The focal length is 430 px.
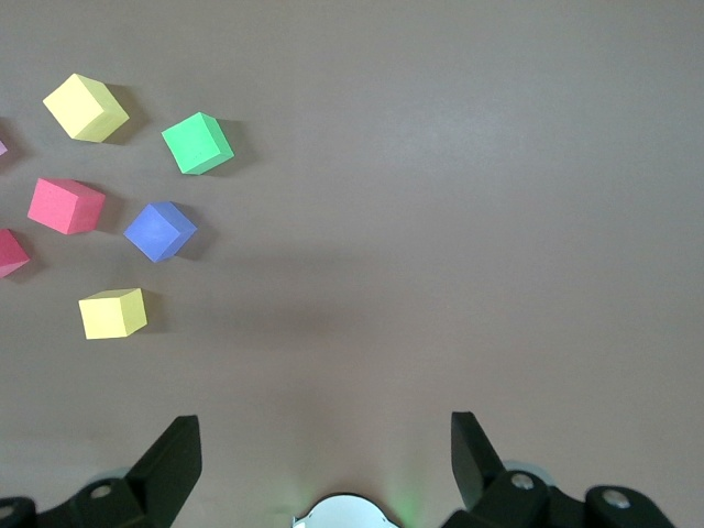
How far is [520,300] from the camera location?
0.643 m

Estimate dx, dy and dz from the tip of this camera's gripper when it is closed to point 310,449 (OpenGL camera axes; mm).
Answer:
(-62, -247, -545)

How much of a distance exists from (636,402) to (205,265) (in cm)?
70.8

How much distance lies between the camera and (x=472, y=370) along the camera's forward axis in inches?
26.30

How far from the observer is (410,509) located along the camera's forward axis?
0.721 m

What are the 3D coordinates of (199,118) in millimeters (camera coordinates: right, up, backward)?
(-204, 195, -559)

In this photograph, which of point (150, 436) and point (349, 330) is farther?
point (150, 436)

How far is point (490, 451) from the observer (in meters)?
0.120

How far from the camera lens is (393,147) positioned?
61.1 cm

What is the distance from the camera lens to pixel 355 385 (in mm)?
683

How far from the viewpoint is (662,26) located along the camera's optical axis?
1.848 feet

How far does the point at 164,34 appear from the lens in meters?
0.598

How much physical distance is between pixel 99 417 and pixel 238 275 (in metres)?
0.357

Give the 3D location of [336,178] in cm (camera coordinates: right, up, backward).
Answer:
(-2.7, 12.7, -62.3)

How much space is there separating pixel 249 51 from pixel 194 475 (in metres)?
0.594

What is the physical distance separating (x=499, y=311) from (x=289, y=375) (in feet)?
1.132

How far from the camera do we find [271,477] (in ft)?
2.374

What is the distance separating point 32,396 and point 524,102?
914 mm

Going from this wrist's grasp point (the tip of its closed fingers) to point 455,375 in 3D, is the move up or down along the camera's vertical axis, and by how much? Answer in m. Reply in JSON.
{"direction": "down", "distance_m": 0.114}

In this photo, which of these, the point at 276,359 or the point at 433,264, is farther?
the point at 276,359

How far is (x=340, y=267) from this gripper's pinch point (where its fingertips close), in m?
0.488

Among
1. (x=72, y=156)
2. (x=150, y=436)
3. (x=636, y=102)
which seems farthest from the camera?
(x=150, y=436)

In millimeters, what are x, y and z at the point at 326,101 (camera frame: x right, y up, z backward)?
(-40, 233, -604)

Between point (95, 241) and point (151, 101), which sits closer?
point (151, 101)

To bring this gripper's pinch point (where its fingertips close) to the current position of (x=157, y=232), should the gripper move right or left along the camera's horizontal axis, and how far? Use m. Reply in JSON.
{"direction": "left", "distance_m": 0.263}

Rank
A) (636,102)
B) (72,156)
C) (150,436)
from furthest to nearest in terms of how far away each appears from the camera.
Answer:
(150,436) → (72,156) → (636,102)

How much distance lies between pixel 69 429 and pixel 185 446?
2.520 ft
